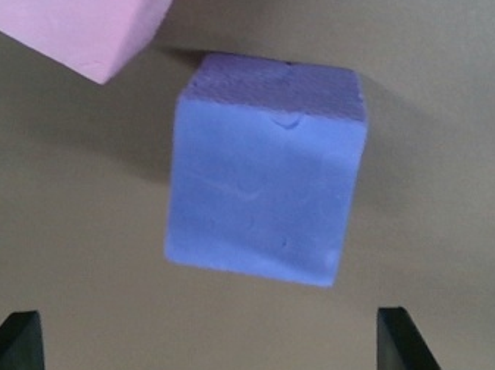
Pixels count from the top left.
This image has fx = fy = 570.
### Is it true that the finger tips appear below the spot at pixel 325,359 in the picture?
No.

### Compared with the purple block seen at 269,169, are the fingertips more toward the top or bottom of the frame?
Bottom.

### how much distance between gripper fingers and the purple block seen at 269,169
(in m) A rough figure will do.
0.05 m.

